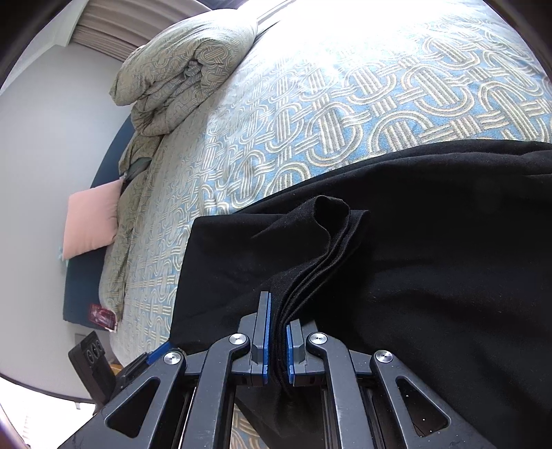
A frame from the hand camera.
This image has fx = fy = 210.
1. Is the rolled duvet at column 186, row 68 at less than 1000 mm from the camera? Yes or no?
yes
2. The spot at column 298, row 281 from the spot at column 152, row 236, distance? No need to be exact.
584 mm
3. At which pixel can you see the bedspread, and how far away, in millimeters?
column 380, row 86, 180 mm
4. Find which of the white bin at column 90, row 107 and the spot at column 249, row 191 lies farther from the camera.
This image doesn't seem to have a white bin in it.
